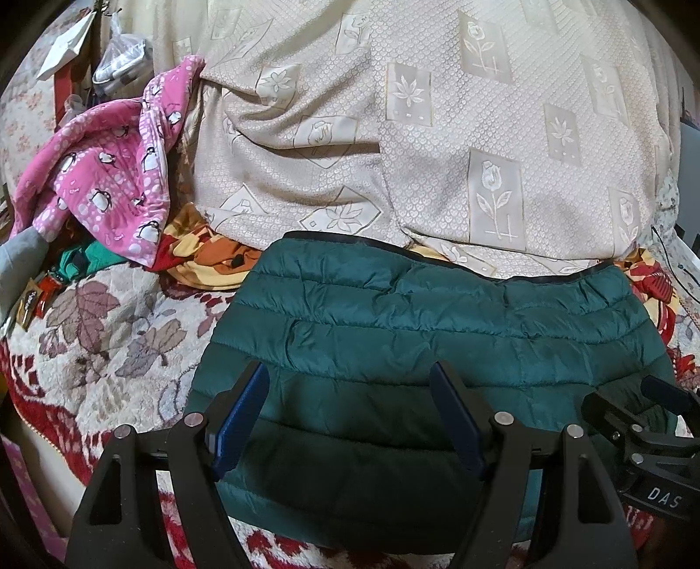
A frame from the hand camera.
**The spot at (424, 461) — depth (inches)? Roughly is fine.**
roughly 4 inches

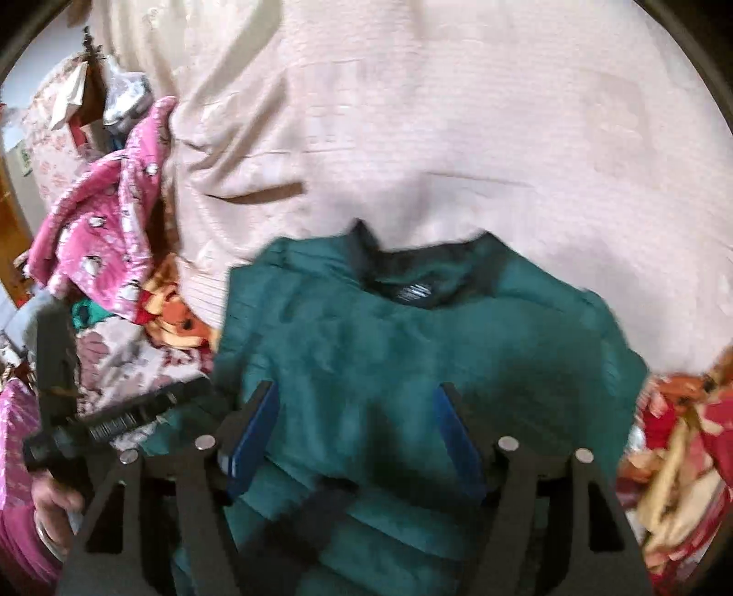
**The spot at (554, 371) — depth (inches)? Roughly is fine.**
roughly 7 inches

